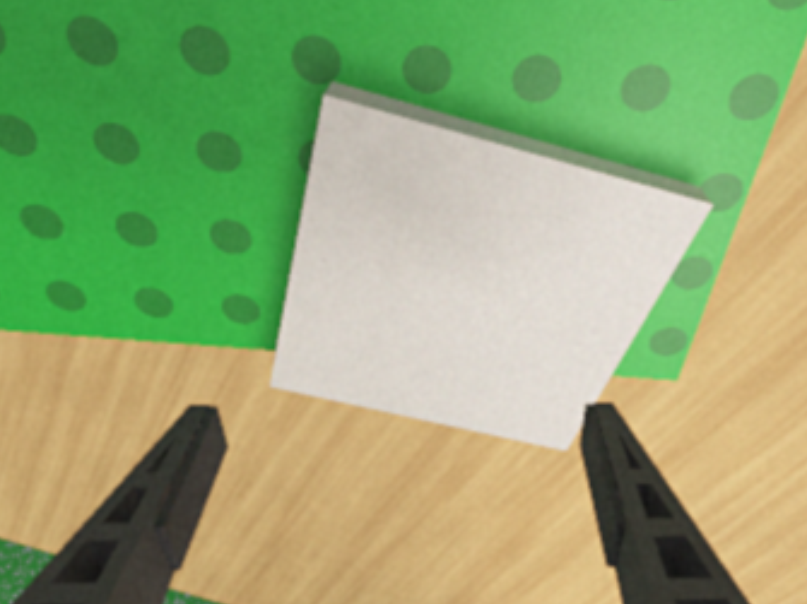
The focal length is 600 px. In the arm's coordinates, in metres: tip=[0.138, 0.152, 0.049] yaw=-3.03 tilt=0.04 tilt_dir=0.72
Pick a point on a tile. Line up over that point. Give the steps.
Tile: pixel (470, 270)
Spot straight below the gripper: (420, 287)
Gap right in the image ≈ 0.014 m
Gap up in the image ≈ 0.006 m
Image right, in the arm's axes = (cos(yaw), sin(yaw)) = (cos(-3.03), sin(-3.03)) = (-0.994, -0.111)
Image up, in the arm's axes = (-sin(yaw), cos(yaw)) = (0.111, -0.994)
Move = gap right × image right + gap up × image up = 0.014 × (-0.994, -0.111) + 0.006 × (0.111, -0.994) = (-0.013, -0.008) m
Goal = tip + move = (0.138, 0.152) + (-0.013, -0.008) = (0.125, 0.144) m
Distance to move = √((-0.013)² + (-0.008)²) = 0.015 m
Already lined up (within 0.02 m)? 0.015 < 0.02, so yes
